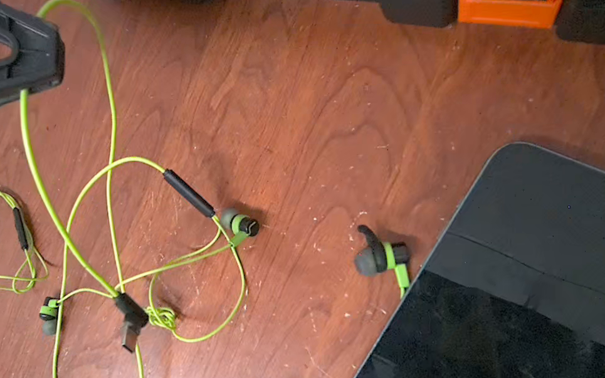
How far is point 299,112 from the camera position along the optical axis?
25.3cm

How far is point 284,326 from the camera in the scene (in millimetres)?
229

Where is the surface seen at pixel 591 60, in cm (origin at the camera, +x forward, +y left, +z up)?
(21.9, -12.0, 5.2)

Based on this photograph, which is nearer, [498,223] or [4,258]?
[498,223]

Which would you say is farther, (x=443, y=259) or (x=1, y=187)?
(x=1, y=187)

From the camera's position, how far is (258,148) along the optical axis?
0.840ft

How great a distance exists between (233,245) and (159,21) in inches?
6.78

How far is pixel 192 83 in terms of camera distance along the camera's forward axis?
0.921ft

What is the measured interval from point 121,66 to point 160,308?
0.576 feet

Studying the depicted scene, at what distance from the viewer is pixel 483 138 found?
224mm

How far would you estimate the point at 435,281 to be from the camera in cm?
21.0

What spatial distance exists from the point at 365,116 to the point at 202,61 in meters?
0.117

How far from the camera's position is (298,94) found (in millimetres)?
255

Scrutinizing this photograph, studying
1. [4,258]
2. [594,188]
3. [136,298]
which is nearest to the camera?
[594,188]

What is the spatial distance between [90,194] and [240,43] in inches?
5.84

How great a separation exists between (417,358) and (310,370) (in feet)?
0.167

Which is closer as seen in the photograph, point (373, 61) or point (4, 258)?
point (373, 61)

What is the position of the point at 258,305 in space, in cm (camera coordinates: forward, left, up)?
(23.5, 2.6, -6.0)

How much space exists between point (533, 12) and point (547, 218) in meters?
0.078

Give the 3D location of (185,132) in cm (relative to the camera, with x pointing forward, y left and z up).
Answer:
(27.4, 8.0, 3.6)

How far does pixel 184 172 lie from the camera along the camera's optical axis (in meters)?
0.268

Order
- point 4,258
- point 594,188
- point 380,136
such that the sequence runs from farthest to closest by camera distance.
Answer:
point 4,258 > point 380,136 > point 594,188

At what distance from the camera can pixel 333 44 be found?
0.256 metres
